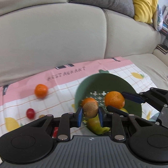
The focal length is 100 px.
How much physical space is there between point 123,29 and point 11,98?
69.2 cm

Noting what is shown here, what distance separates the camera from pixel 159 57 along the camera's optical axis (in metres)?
0.78

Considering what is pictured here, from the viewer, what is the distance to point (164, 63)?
73.5 centimetres

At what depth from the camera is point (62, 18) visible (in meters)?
0.34

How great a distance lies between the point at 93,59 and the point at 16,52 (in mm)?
386

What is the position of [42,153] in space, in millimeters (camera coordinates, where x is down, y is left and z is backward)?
(39, 25, -41)

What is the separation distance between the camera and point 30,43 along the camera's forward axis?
0.32 meters

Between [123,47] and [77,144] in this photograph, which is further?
[123,47]

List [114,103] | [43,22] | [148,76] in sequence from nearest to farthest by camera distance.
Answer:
[114,103] < [43,22] < [148,76]

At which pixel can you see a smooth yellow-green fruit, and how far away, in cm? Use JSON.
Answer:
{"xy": [97, 126], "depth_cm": 21.7}

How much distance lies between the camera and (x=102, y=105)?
31.4cm

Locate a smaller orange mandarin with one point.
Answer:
(87, 101)

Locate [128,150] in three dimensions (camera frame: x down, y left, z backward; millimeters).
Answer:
(39, -25, -42)

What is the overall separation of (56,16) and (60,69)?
0.23m

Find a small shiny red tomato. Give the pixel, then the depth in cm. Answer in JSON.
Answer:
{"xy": [30, 113], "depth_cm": 23.8}

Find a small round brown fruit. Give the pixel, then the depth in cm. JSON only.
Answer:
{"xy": [90, 110], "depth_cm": 14.1}

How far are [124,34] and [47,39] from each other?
47.0cm

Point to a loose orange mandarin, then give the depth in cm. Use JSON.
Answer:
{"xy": [41, 90], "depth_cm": 28.1}

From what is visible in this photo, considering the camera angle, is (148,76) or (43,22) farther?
(148,76)

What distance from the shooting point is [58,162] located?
3.7 cm

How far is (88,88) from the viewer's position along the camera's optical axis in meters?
0.30

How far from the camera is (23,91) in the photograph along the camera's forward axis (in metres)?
0.30
